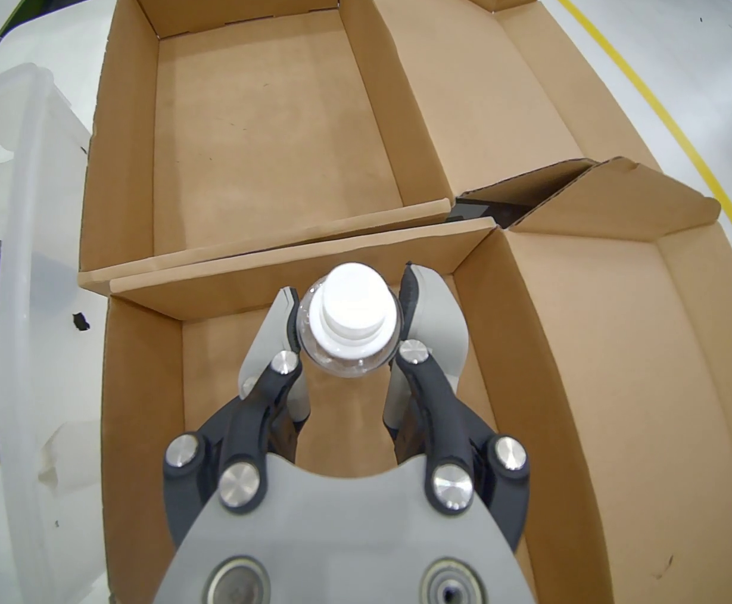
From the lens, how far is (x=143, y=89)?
23.6 cm

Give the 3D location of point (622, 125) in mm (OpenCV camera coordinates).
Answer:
(259, -177, 265)

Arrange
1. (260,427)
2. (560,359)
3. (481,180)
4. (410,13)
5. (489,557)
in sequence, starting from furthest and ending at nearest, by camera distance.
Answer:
(410,13) > (481,180) > (560,359) > (260,427) > (489,557)

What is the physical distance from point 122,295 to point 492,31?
1.448 ft

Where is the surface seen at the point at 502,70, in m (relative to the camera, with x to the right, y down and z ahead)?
(0.136, -0.230, 0.266)

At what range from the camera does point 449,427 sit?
0.070m

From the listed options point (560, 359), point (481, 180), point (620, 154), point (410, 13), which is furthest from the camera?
point (620, 154)

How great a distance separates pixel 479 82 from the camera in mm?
224

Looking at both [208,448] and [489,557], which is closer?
[489,557]

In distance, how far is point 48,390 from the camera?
7.57 inches

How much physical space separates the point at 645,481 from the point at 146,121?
43.8 centimetres

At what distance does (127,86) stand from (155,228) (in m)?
0.124

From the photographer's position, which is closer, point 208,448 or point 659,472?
point 208,448

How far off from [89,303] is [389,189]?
10.04 inches

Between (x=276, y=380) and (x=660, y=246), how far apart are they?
1.110 ft

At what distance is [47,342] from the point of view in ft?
0.657

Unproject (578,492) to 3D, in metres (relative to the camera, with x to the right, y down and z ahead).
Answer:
(0.103, 0.092, 0.135)

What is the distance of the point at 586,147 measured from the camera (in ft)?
0.890

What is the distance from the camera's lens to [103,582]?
0.164 meters

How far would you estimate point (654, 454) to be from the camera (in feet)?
0.500

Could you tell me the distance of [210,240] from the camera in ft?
0.724

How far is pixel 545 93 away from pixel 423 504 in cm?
40.0
